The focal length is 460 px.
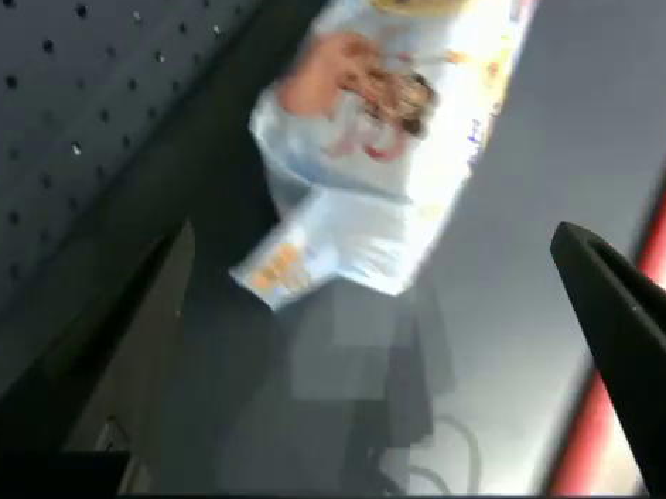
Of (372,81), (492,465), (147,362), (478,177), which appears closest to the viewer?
(147,362)

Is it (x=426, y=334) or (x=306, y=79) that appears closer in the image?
(x=306, y=79)

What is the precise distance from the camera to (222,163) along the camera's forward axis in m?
0.301

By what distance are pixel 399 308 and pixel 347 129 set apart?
11.3 cm

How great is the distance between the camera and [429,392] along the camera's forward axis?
0.742 ft

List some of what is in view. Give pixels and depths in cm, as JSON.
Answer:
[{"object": "cartoon-printed tissue pack", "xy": [383, 122], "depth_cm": 16.4}]

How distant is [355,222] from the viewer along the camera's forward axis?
173 millimetres

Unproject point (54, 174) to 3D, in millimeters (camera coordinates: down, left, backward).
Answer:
(-44, 165, -276)

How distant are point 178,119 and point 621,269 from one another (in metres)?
0.291

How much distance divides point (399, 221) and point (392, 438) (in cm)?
11.5

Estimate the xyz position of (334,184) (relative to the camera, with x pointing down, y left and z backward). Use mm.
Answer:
(-23, -1, -163)

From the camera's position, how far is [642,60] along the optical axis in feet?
0.901

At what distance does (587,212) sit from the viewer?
245mm

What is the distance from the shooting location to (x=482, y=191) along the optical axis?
0.259m

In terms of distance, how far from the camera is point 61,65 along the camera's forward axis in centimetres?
25.7

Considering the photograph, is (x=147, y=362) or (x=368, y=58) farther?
(x=368, y=58)

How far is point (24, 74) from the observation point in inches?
9.58

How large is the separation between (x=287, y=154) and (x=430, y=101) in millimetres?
55
